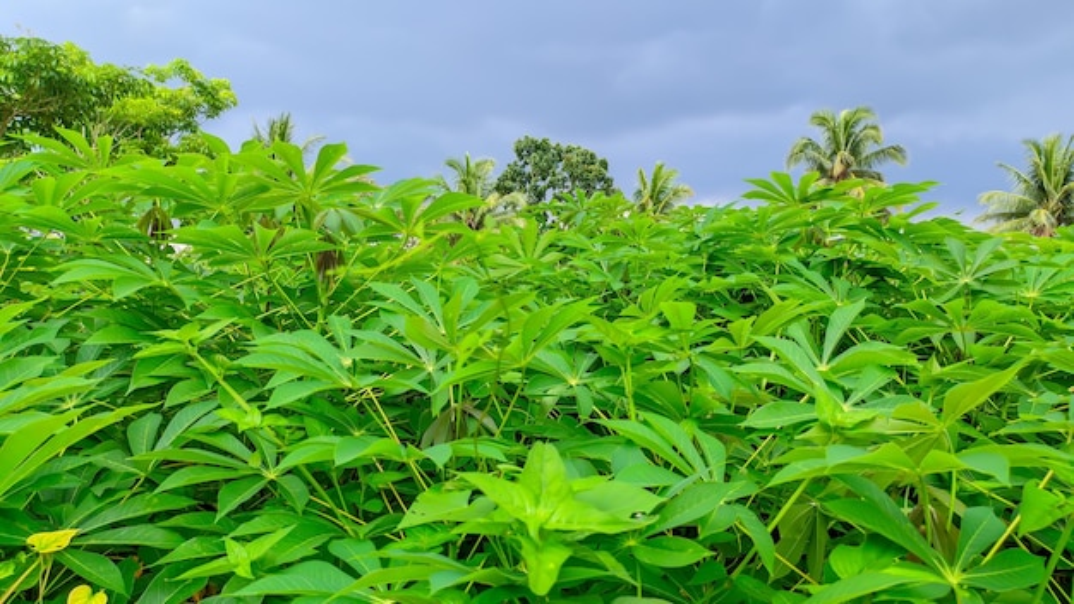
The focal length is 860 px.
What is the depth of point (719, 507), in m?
0.967
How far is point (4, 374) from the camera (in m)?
1.181
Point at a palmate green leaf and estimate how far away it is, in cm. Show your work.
Pixel: (301, 582)
Opposite edges: (234, 594), (352, 577)
Span in the image = sqrt((352 - 234)**2 + (594 - 577)**2) = 119 px
Real span ~ 13.0 cm
Distance from the camera = focal length * real span / span in the image = 860 * 13.0 / 119 = 93.9 cm
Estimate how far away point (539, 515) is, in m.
0.789
